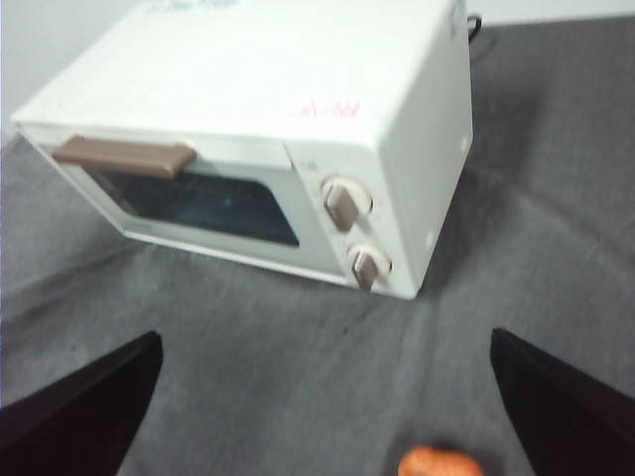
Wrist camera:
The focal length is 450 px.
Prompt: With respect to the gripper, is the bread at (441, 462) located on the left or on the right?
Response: right

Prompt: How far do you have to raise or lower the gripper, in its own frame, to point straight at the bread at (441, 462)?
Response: down 6.7 inches

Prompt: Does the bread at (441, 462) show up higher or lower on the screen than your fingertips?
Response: lower

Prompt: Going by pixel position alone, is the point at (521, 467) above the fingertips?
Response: no

